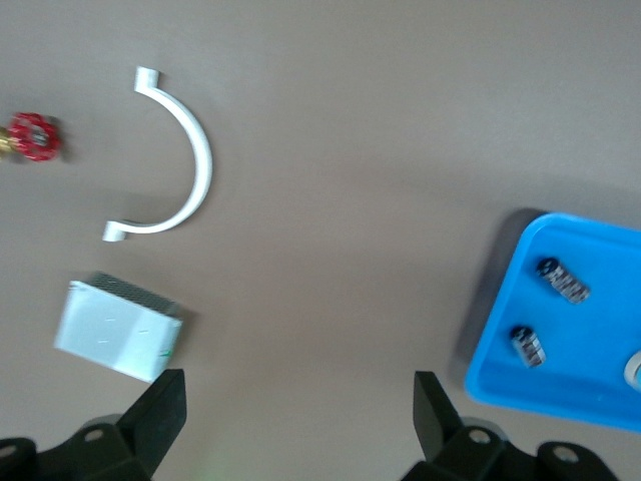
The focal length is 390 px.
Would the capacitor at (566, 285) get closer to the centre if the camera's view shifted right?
yes
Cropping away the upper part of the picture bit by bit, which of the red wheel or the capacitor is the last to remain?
the capacitor
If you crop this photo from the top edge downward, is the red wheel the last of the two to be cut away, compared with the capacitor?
no
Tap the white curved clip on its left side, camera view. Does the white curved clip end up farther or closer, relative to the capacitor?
closer
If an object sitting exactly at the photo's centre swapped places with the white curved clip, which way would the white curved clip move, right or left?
right
